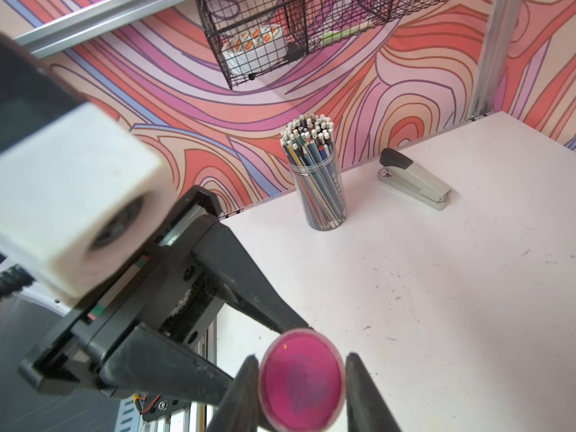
The width of the pencil cup is 7.6 cm.
The true length of the grey stapler, not its pixel size, is 14.4 cm.
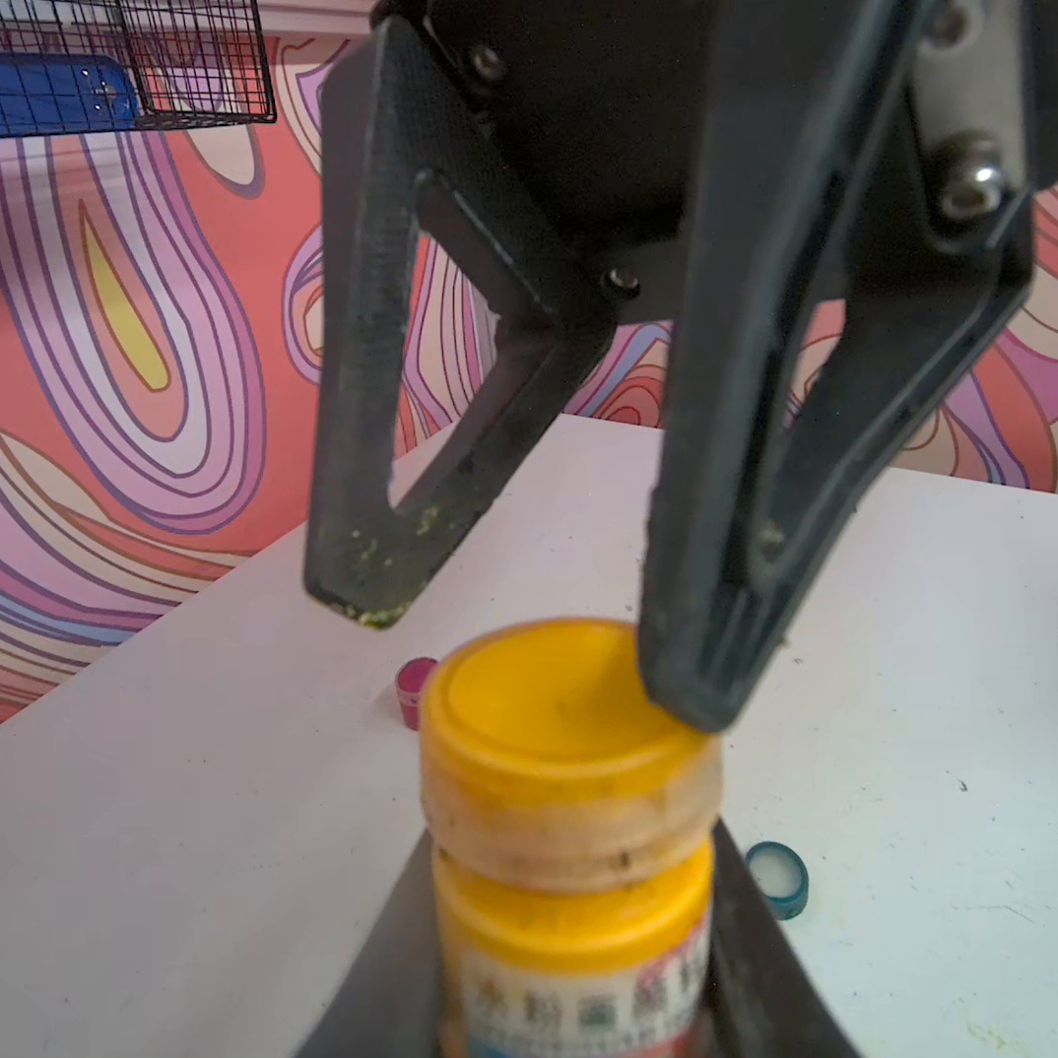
The width of the yellow lid at pixel (x=544, y=726) is 3.1 cm.
